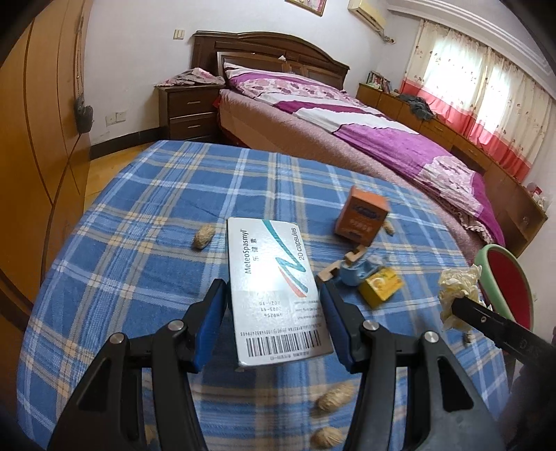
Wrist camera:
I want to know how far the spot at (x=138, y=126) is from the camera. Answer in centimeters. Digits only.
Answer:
133.7
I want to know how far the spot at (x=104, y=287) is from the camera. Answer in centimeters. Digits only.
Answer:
13.2
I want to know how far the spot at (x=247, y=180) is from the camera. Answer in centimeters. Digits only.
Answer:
28.1
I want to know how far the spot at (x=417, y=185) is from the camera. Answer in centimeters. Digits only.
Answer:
66.5
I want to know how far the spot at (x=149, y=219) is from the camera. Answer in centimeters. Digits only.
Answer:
19.7
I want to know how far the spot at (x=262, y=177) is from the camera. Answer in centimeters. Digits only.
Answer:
29.3
